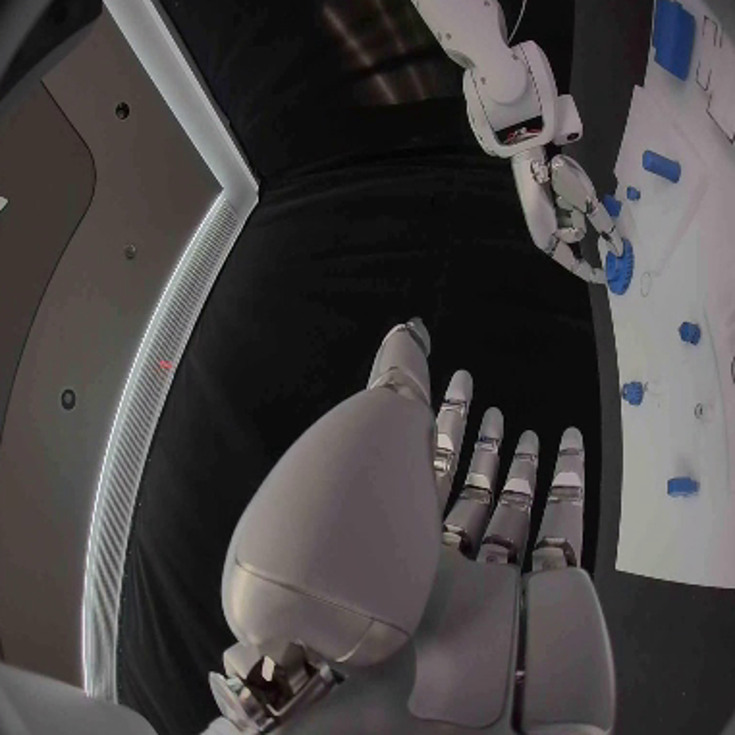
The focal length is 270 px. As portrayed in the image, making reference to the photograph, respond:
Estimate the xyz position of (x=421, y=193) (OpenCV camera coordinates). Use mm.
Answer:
(194, -517, 894)

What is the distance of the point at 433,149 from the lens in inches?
37.95

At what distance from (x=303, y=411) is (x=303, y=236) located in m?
0.65

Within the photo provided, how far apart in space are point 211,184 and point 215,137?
222mm

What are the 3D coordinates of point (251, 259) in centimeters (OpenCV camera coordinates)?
(-57.0, -42.9, 120.2)

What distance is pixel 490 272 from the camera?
0.66m

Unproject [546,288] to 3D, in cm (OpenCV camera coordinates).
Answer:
(45.9, -17.0, 57.7)

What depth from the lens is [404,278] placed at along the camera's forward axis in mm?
775

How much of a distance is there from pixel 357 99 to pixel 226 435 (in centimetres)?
120.7

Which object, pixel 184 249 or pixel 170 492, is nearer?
pixel 170 492

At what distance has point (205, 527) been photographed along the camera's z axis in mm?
771

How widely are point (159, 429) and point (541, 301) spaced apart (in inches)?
63.80

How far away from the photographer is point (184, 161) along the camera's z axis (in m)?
1.11

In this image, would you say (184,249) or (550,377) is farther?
(184,249)

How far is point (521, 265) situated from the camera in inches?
24.87

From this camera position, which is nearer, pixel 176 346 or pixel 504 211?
pixel 504 211

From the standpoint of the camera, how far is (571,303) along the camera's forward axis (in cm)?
53.3

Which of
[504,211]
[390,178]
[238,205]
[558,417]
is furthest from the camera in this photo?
[238,205]

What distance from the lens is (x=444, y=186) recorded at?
0.87 m

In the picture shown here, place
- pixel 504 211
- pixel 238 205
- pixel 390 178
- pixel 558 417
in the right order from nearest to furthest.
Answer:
1. pixel 558 417
2. pixel 504 211
3. pixel 390 178
4. pixel 238 205

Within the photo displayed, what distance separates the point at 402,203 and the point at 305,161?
2.377 feet

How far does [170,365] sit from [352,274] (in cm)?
106.0

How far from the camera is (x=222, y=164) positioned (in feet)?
4.13
